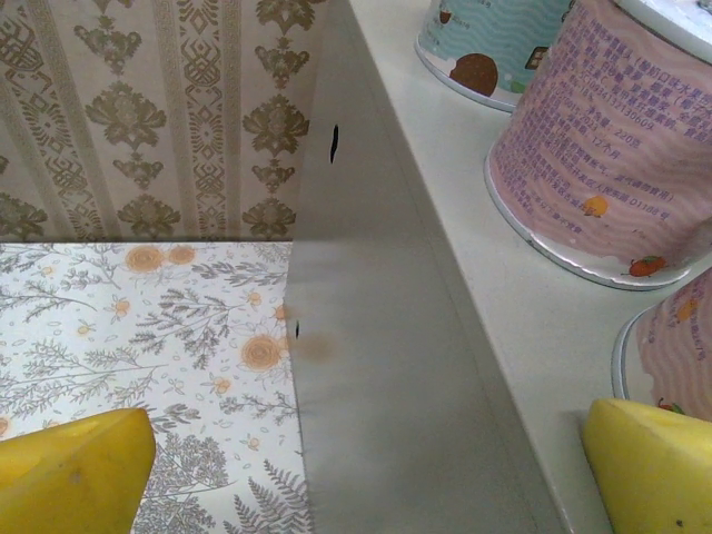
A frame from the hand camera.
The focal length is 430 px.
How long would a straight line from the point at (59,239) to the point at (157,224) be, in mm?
The distance separating the point at (59,239) and the point at (157,224) is roughly 116mm.
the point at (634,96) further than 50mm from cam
Yes
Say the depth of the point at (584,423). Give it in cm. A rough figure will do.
The point at (584,423) has a depth from the camera of 10cm.
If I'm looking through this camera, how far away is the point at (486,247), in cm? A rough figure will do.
The camera sees the point at (486,247) at a depth of 13cm.
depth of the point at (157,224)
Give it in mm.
The camera sees the point at (157,224) at a depth of 526mm.
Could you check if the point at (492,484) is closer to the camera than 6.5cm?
No
